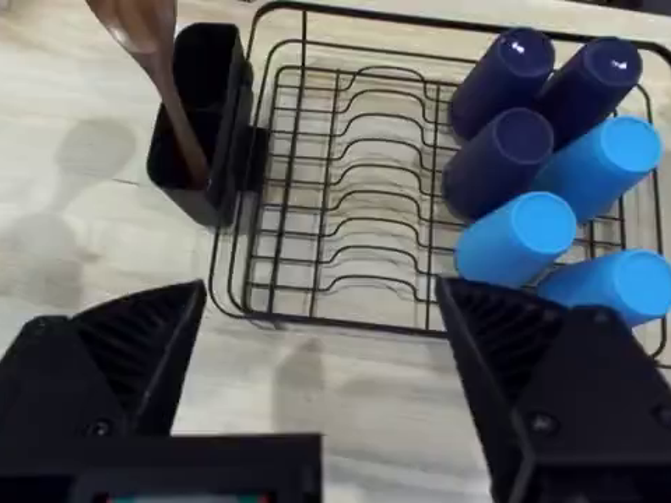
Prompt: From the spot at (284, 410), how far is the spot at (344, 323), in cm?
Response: ~9.7 cm

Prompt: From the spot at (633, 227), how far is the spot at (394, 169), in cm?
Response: ~25.5 cm

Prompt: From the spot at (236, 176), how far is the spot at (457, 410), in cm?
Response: ~29.8 cm

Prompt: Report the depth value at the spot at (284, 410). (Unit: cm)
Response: ~47.3 cm

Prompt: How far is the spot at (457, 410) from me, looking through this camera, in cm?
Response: ~48.5 cm

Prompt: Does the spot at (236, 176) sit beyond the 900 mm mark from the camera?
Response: No

